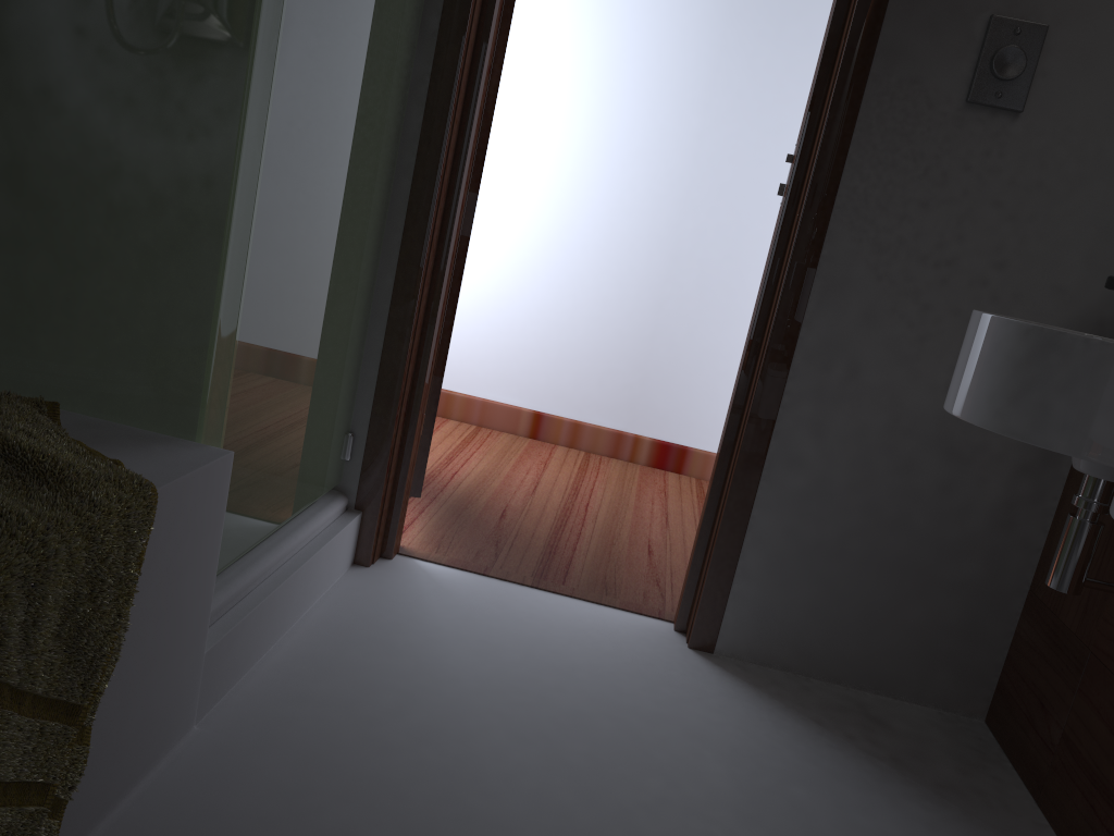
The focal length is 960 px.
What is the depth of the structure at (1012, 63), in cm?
186.0
